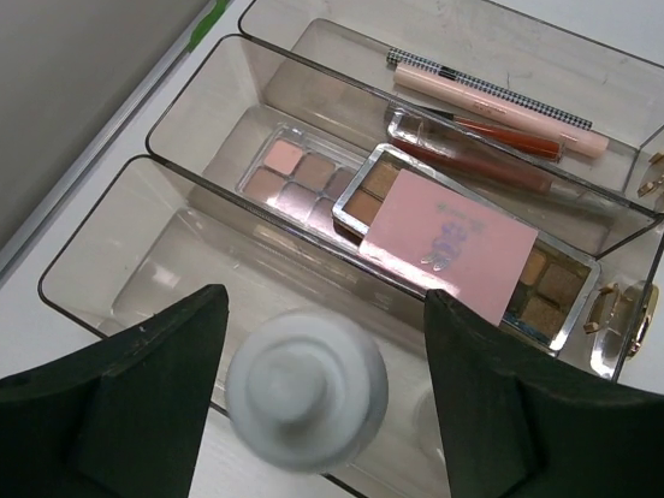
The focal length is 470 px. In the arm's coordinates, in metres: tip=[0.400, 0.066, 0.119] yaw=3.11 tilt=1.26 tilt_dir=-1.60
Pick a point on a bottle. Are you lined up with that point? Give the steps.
Bottle: pixel (306, 385)
Spot straight below the gripper: (330, 347)
Gap right in the image ≈ -0.002 m
Gap up in the image ≈ -0.031 m
Image right, in the arm's axes = (cos(yaw), sin(yaw)) = (cos(3.11), sin(3.11)) = (-1.000, 0.032)
Image up, in the arm's axes = (-sin(yaw), cos(yaw)) = (-0.032, -1.000)
Move = gap right * image right + gap up * image up = -0.002 * (-1.000, 0.032) + (-0.031) * (-0.032, -1.000) = (0.003, 0.031) m
Target = tip + move = (0.400, 0.066) + (0.003, 0.031) = (0.403, 0.097) m
Length of the move = sqrt(0.003^2 + 0.031^2) = 0.031 m
Lined up (within 0.02 m)? 0.031 >= 0.02, so no
